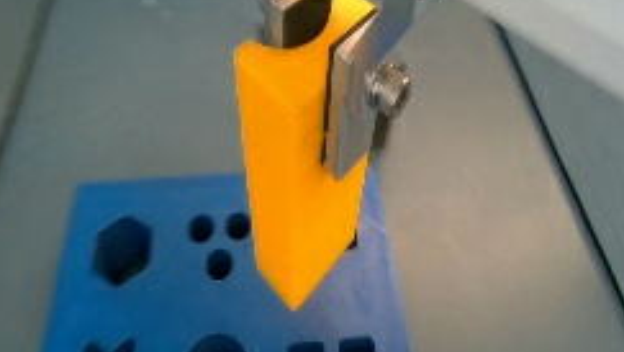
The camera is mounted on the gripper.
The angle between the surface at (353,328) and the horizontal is 1°.
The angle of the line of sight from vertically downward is 40°.
